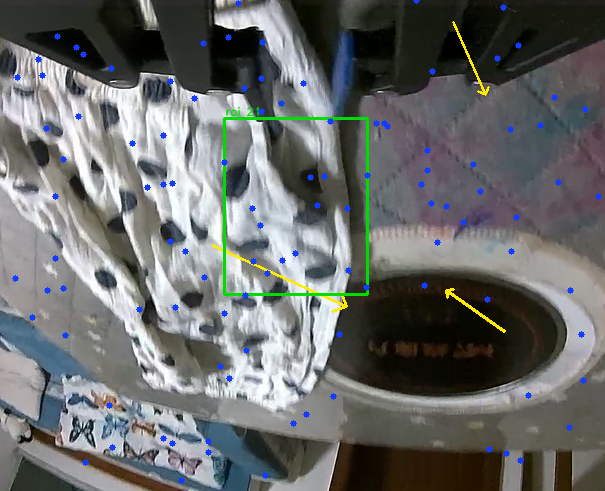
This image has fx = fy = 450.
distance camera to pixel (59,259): 0.402 m
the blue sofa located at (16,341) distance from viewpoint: 2.136 m
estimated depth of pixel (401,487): 2.132 m
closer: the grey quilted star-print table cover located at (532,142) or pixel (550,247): The grey quilted star-print table cover located at (532,142)
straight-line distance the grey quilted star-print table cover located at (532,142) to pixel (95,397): 2.555 m
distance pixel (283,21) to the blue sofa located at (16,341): 2.655 m
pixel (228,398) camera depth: 0.602 m
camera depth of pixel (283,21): 0.155 m
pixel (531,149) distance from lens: 0.191 m
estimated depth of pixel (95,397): 2.207 m
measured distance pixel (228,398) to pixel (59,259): 0.317 m
